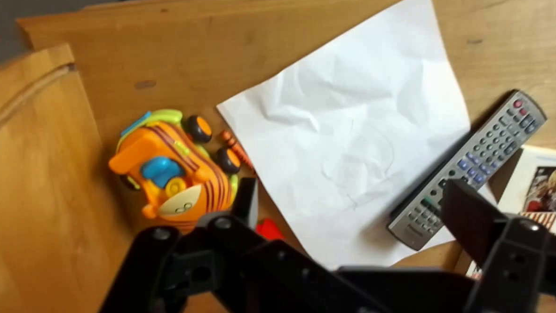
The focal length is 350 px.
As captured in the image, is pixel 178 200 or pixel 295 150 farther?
pixel 295 150

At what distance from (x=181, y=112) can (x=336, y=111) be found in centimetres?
14.9

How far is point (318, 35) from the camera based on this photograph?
309 mm

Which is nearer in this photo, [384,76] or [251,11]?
[251,11]

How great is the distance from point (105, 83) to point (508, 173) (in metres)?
0.417

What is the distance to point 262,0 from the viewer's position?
29.9 centimetres

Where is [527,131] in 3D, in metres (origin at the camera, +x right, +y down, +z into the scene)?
(0.254, -0.026, 0.349)

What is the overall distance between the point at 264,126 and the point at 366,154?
0.110 m

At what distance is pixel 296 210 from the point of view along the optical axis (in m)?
0.376

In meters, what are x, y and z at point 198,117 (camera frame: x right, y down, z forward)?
(-0.075, -0.037, 0.329)

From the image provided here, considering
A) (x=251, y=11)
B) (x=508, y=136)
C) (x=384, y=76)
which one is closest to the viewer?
(x=251, y=11)

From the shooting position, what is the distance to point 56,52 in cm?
27.5

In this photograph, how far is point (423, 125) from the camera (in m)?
0.348

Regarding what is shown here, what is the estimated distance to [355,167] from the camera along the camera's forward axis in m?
0.361

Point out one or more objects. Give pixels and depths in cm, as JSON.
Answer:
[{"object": "white paper", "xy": [355, 123], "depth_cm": 34.2}]

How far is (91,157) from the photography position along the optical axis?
12.54 inches

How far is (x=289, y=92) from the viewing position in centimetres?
32.4

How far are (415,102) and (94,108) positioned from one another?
12.11 inches
